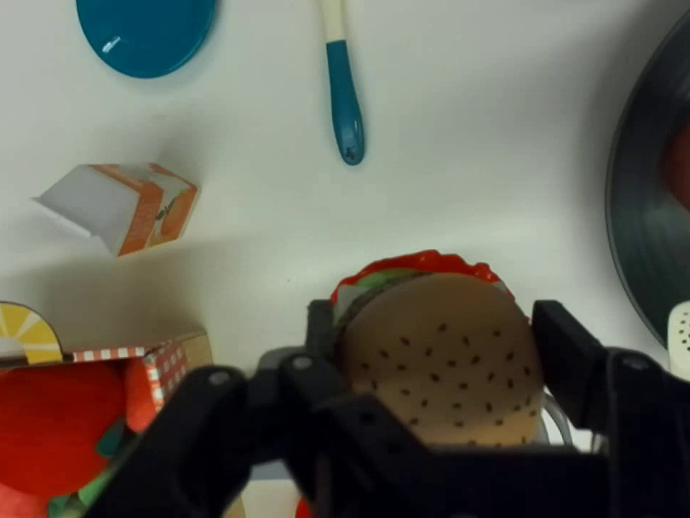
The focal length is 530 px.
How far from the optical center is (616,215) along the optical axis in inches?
11.16

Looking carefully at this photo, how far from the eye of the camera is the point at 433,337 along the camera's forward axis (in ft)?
0.484

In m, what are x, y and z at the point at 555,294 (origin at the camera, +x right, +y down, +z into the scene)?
(0.129, 0.022, 0.325)

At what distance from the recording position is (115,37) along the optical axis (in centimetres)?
34.2

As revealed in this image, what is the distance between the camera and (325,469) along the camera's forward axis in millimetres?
102

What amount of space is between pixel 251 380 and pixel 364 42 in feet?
0.833

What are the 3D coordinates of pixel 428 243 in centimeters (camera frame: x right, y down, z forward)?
(5.3, -1.0, 33.4)

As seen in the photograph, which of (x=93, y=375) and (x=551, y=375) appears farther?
(x=93, y=375)

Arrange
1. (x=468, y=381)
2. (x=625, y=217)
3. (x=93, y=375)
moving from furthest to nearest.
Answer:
(x=93, y=375), (x=625, y=217), (x=468, y=381)

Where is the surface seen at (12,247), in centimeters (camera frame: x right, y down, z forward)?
(-25.3, -0.9, 39.6)

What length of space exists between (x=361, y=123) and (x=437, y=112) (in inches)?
1.81

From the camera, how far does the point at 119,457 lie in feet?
1.066

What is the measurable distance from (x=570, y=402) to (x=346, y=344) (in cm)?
6.1

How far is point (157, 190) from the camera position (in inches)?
11.94

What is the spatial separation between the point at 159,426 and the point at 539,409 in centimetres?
10.7

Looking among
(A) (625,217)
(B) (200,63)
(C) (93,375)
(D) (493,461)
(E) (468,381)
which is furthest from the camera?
(B) (200,63)

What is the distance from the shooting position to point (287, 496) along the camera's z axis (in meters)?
0.389

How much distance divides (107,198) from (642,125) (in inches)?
11.19

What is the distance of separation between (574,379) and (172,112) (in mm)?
305

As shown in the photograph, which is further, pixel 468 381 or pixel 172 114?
pixel 172 114

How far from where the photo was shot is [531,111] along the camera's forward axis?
0.309 metres

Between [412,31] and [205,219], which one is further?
[205,219]

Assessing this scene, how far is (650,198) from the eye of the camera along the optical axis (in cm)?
29.2
